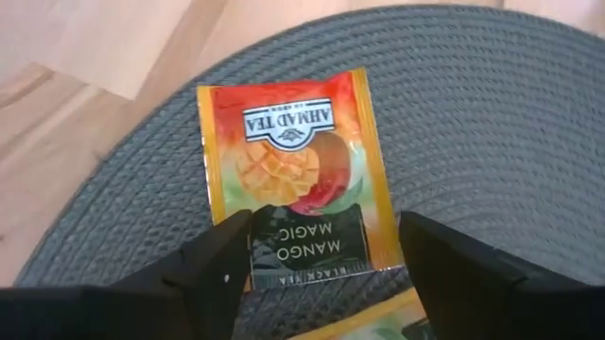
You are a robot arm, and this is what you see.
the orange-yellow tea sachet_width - 2.5 in
